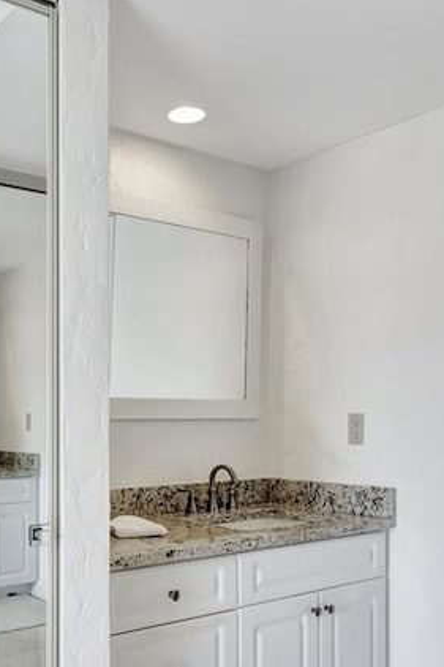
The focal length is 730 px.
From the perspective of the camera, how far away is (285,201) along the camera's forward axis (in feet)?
10.7

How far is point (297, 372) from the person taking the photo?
3113 mm

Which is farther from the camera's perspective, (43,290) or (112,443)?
(112,443)

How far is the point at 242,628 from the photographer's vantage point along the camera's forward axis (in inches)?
86.2

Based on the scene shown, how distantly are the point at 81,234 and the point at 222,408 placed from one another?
4.54 ft

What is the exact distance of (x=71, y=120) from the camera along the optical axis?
5.75 feet

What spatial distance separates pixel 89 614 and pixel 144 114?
177 centimetres

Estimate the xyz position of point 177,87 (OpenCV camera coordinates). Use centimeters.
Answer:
(-16, -79, 250)

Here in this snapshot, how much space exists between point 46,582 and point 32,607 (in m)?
0.07

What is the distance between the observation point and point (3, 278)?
165cm

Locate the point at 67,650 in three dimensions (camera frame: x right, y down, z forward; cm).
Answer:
(-36, 74, 160)

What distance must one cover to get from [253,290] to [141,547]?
1446 millimetres

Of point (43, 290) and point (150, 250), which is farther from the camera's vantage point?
point (150, 250)

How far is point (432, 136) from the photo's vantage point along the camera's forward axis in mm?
2782

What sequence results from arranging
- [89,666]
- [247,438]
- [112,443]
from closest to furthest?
[89,666] < [112,443] < [247,438]

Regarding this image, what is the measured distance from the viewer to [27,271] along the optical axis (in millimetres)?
1693

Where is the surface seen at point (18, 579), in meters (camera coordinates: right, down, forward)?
(-0.47, 0.57, 1.60)

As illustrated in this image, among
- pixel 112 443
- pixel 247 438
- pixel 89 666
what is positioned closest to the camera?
pixel 89 666

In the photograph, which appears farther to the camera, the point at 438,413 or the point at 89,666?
the point at 438,413

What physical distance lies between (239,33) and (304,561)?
5.32 ft

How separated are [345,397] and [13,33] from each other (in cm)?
181

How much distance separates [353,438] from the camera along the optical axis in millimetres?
2888

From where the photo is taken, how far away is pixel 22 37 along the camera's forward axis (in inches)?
68.1
